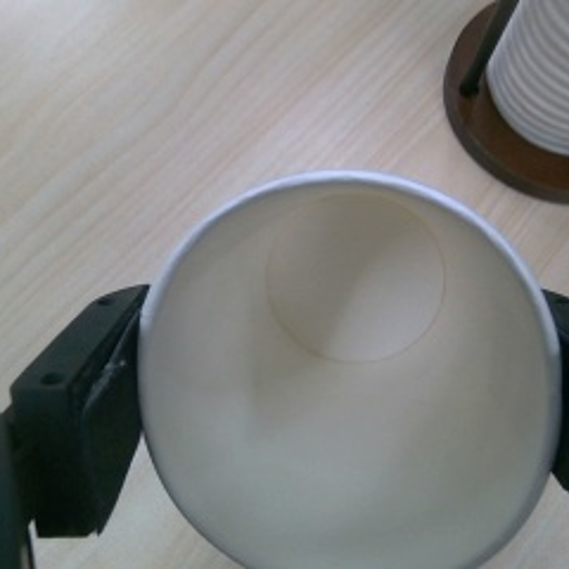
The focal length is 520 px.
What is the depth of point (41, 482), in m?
0.07
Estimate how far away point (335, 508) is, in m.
0.09
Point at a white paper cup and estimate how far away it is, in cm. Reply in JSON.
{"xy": [349, 366], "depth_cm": 13.2}
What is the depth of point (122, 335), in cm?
8.1
